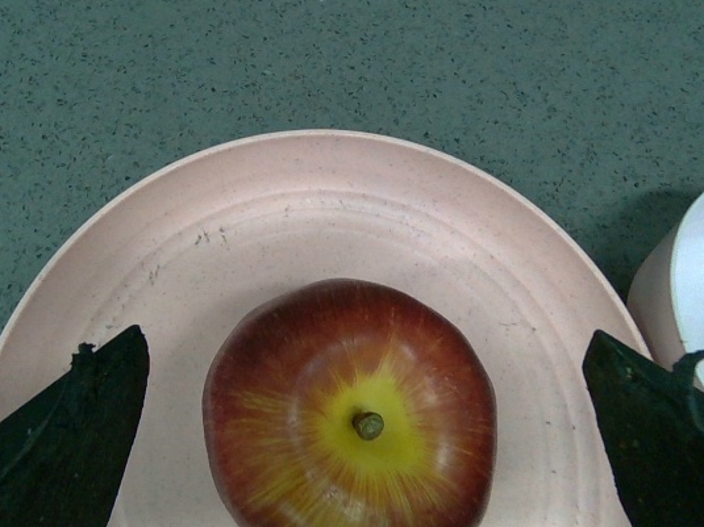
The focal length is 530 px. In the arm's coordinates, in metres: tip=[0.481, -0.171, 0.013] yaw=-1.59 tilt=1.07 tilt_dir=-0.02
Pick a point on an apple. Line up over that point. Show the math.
Apple: at (350, 402)
Where the gripper would land: (354, 384)
Error right in the image ~ -0.001 m
Error up in the image ~ -0.004 m
Image right, in the arm's axes = (cos(yaw), sin(yaw)) = (cos(-1.59), sin(-1.59)) = (-0.019, -1.000)
Image up, in the arm's axes = (-sin(yaw), cos(yaw)) = (1.000, -0.019)
Move = error right * image right + error up * image up = -0.001 * (-0.019, -1.000) + (-0.004) * (1.000, -0.019) = (-0.004, 0.001) m
Target = tip + move = (0.481, -0.171) + (-0.004, 0.001) = (0.477, -0.170) m
Length of the move = sqrt((-0.004)**2 + 0.001**2) = 0.004 m
Lined up already (within 0.02 m)? 0.004 < 0.02, so yes
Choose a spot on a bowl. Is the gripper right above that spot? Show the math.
Bowl: at (692, 276)
Where the gripper would land: (354, 384)
Error right in the image ~ 0.146 m
Error up in the image ~ 0.066 m
Image right, in the arm's axes = (cos(yaw), sin(yaw)) = (cos(-1.59), sin(-1.59)) = (-0.019, -1.000)
Image up, in the arm's axes = (-sin(yaw), cos(yaw)) = (1.000, -0.019)
Move = error right * image right + error up * image up = 0.146 * (-0.019, -1.000) + 0.066 * (1.000, -0.019) = (0.063, -0.147) m
Target = tip + move = (0.481, -0.171) + (0.063, -0.147) = (0.544, -0.318) m
Length of the move = sqrt(0.063**2 + (-0.147)**2) = 0.160 m
Lined up (within 0.02 m)? 0.160 >= 0.02, so no
